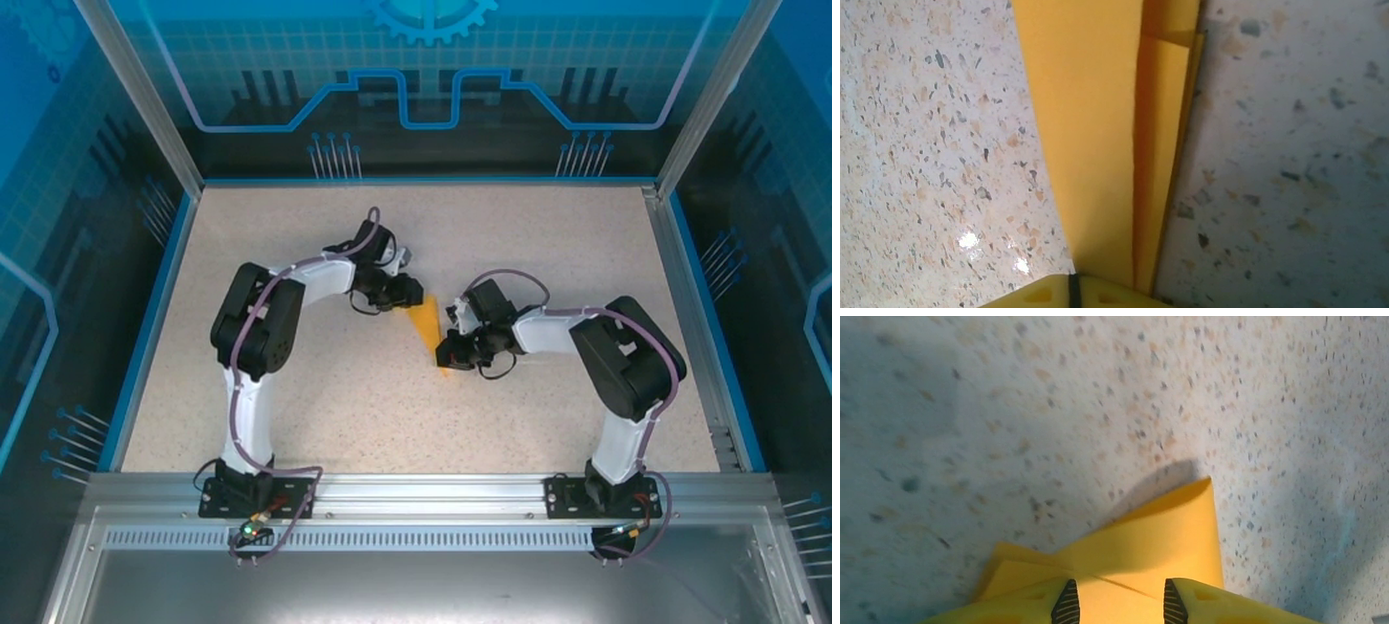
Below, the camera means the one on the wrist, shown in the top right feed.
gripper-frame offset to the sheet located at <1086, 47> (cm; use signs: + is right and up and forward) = 0.1, 5.6, 0.5
